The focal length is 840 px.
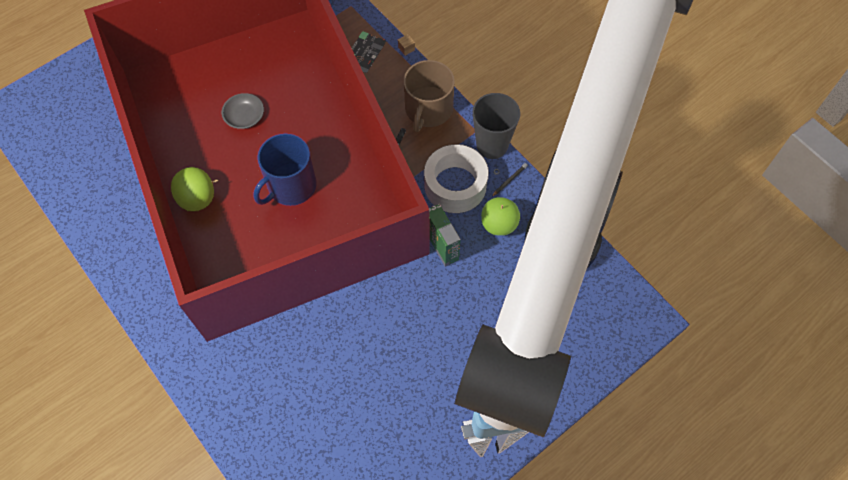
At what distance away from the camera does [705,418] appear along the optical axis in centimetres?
218.6

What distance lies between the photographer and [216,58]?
162.2cm

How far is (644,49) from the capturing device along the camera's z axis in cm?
94.2

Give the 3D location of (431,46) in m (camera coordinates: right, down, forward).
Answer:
(0.024, -0.625, 2.702)

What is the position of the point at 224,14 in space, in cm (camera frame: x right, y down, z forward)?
(-37.9, -42.9, 159.1)

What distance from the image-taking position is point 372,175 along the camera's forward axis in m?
1.509

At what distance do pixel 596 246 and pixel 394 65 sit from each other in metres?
0.533

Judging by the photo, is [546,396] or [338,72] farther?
[338,72]

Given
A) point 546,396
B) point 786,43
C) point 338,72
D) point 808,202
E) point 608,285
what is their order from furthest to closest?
1. point 786,43
2. point 808,202
3. point 338,72
4. point 608,285
5. point 546,396

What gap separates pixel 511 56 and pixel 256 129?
4.373 feet

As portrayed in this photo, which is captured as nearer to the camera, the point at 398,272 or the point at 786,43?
the point at 398,272

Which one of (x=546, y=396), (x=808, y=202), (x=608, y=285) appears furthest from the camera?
(x=808, y=202)

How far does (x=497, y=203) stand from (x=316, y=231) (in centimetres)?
31.9

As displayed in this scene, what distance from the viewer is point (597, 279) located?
4.671 feet

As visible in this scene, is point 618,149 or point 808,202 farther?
point 808,202

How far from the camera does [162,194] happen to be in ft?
4.760

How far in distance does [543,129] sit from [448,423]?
1.433 metres

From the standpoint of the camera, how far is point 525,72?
2.657 metres

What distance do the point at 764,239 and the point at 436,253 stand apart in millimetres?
1353

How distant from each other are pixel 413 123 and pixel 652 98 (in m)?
1.302

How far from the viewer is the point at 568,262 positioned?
36.54 inches

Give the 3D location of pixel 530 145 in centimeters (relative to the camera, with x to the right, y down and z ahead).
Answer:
(32.4, -28.7, 254.2)

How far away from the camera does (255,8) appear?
1.610 meters
